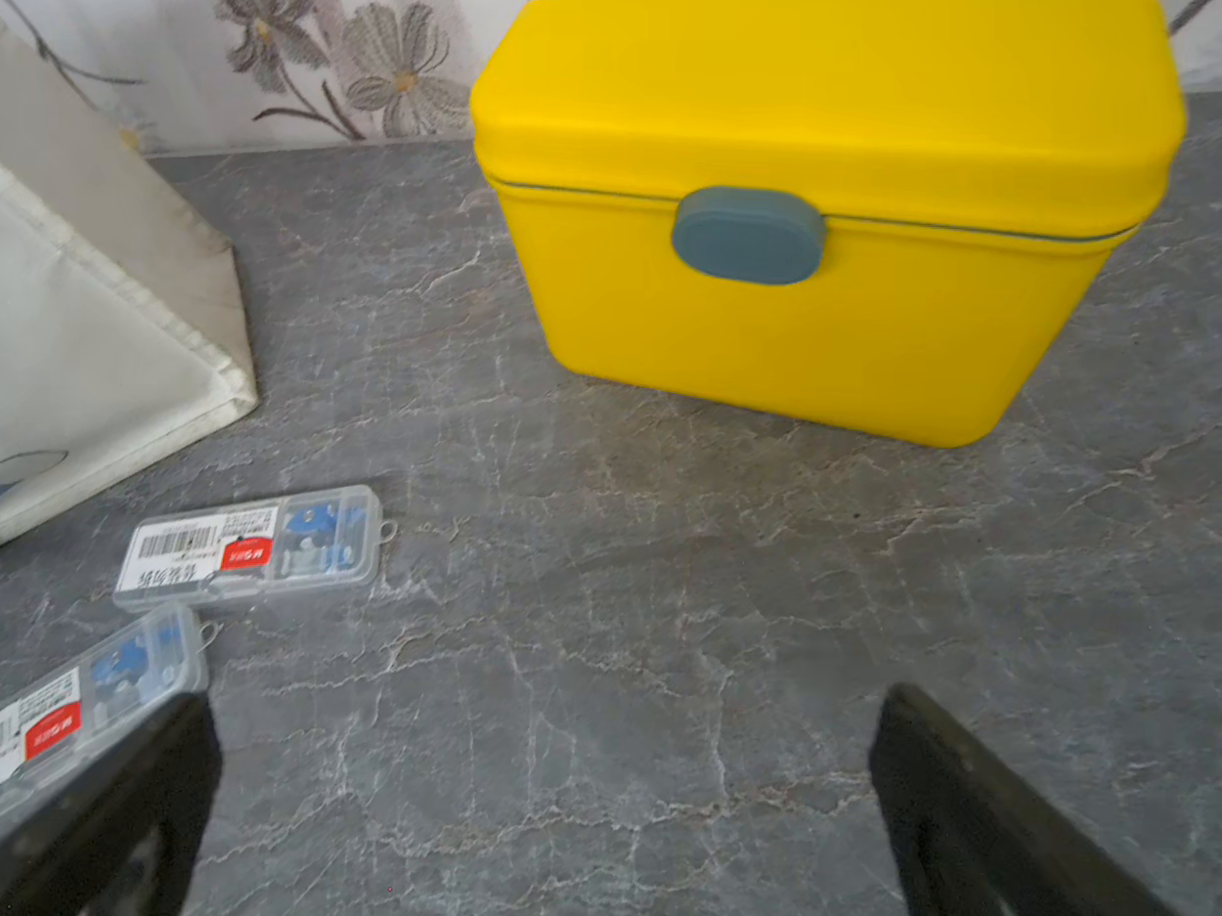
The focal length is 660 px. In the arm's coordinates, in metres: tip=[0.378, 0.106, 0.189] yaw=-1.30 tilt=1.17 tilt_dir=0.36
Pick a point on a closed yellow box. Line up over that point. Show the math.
Closed yellow box: at (819, 178)
Going straight down, the gripper lands at: (647, 863)
Offset right in the picture ≈ 0.078 m
Offset up in the picture ≈ 0.140 m
Picture right, in the arm's axes = (cos(yaw), sin(yaw)) = (cos(-1.30), sin(-1.30)) = (0.267, -0.964)
Picture up, in the arm's axes = (-sin(yaw), cos(yaw)) = (0.964, 0.267)
Move = offset right × picture right + offset up × picture up = 0.078 × (0.267, -0.964) + 0.140 × (0.964, 0.267) = (0.156, -0.038) m
Target = tip + move = (0.378, 0.106) + (0.156, -0.038) = (0.534, 0.068) m
Length of the move = √(0.156² + (-0.038)²) = 0.161 m
Already lined up (within 0.02 m)? 0.161 ≥ 0.02, so no
